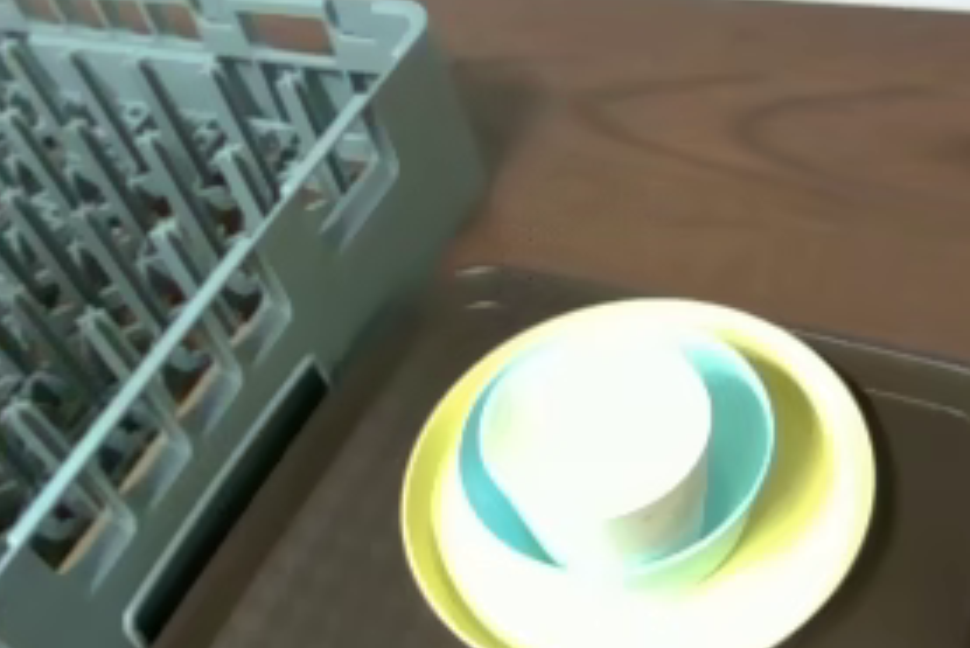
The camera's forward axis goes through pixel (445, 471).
Tell me the x, y and z of the small white cup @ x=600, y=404 as seen from the camera, in metres, with x right, y down, z forward.
(0.052, -0.022, 0.381)
